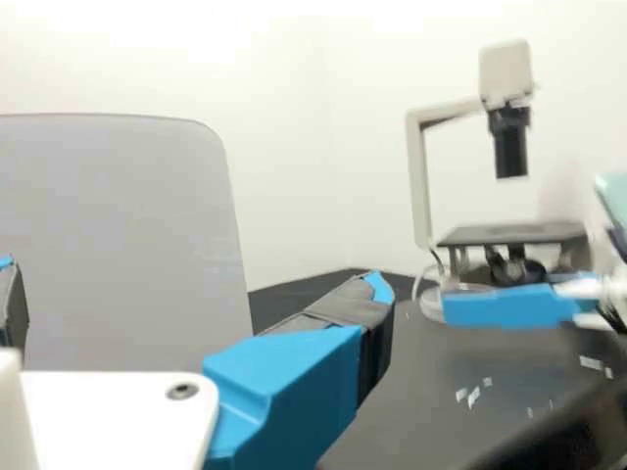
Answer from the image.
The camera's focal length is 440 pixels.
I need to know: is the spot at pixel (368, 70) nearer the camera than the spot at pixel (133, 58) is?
no
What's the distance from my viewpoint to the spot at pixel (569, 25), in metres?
0.873
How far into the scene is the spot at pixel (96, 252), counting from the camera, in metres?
0.393
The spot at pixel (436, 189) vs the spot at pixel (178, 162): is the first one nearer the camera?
no
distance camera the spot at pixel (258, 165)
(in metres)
1.284
